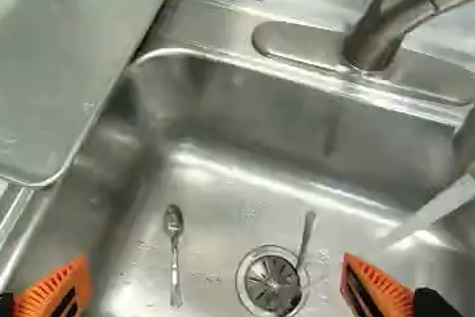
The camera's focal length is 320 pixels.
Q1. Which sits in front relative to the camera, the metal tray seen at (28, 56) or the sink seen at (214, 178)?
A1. the metal tray

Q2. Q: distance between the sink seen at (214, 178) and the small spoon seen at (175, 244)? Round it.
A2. approximately 5in

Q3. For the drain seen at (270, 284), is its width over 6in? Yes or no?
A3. no

